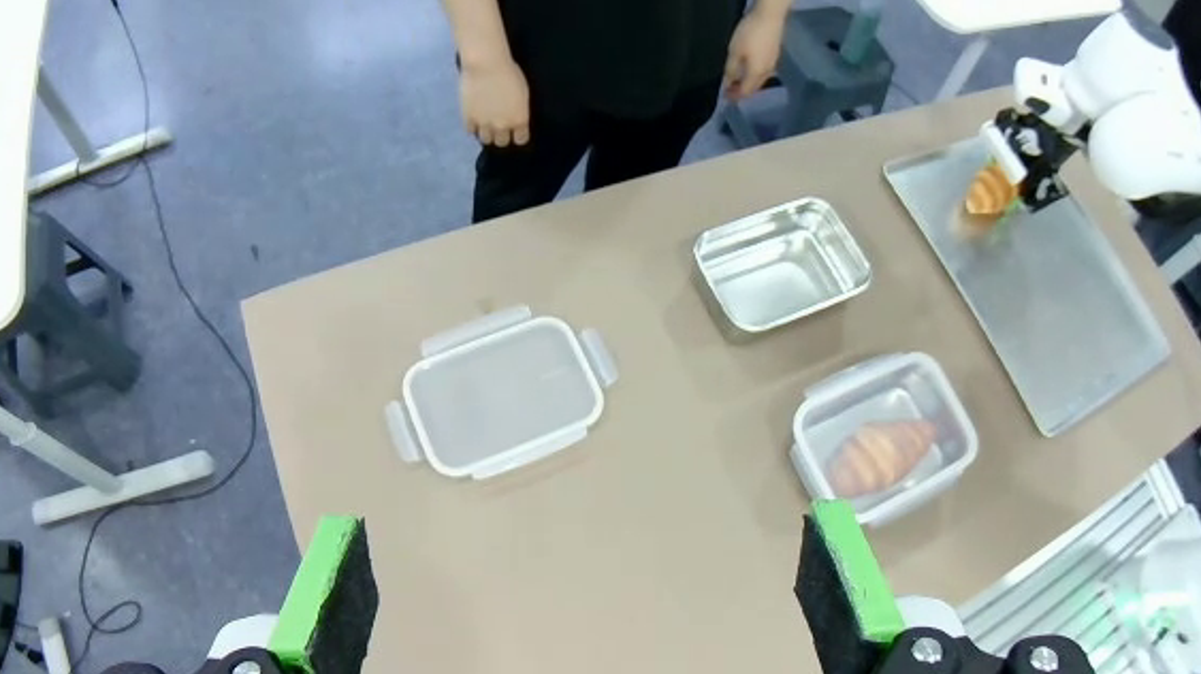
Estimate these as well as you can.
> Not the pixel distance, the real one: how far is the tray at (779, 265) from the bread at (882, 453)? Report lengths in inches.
10.0
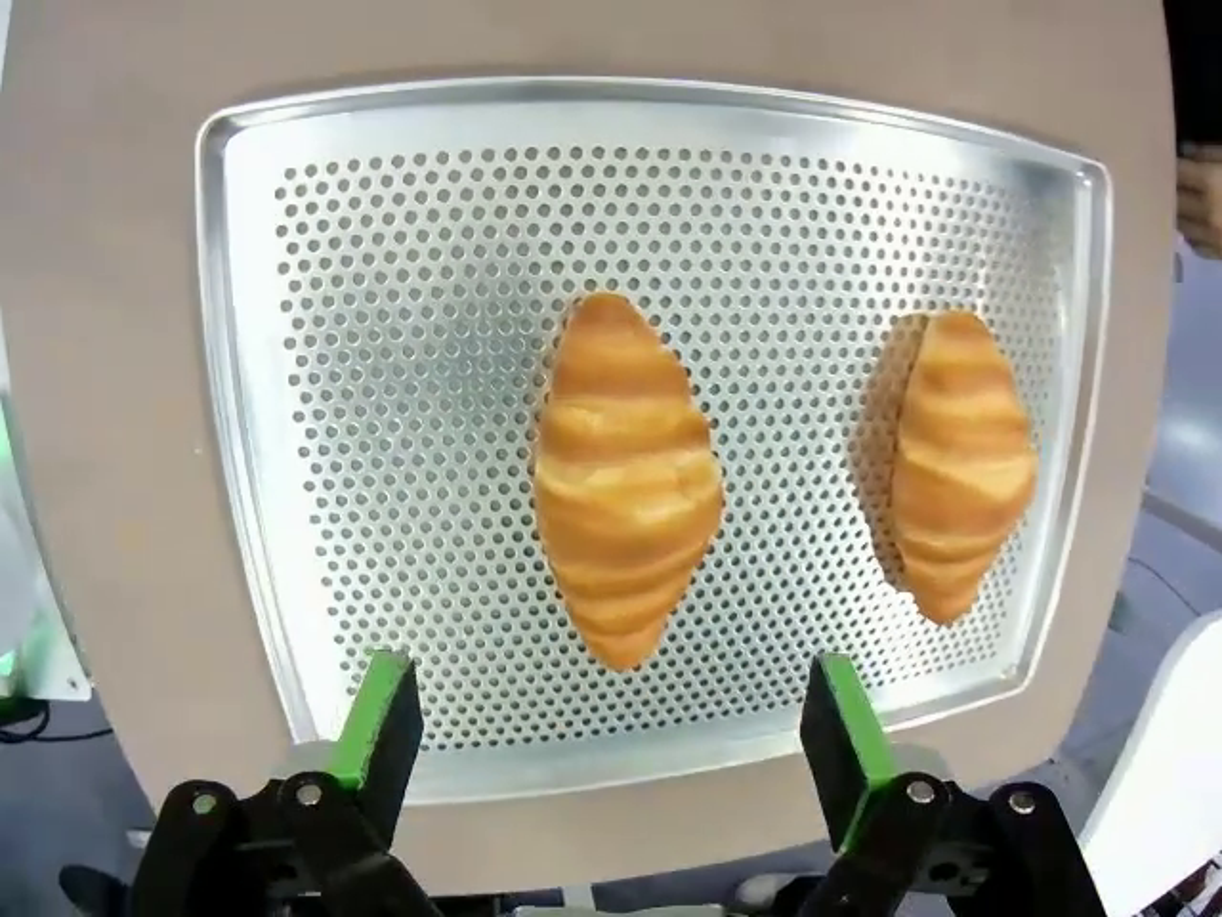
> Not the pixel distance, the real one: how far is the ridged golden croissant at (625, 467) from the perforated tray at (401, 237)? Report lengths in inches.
4.5
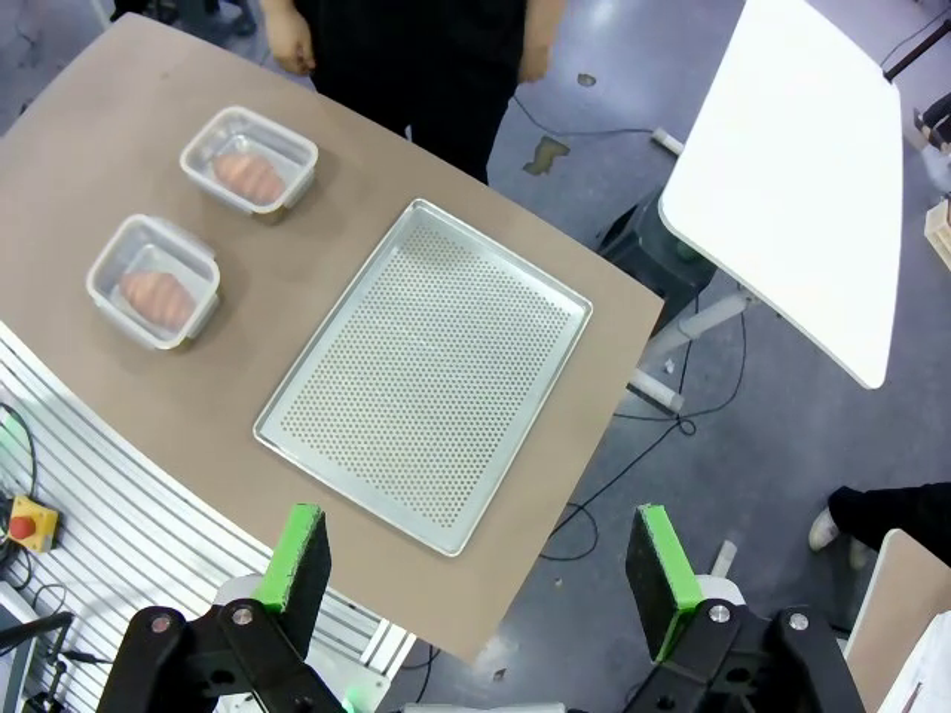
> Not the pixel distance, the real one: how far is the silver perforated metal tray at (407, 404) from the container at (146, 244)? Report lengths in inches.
17.7
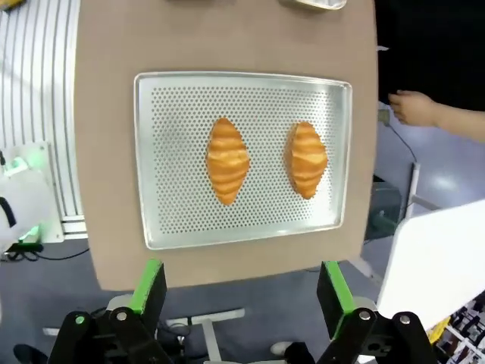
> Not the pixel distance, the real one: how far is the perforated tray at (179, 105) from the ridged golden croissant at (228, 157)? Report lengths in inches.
4.8
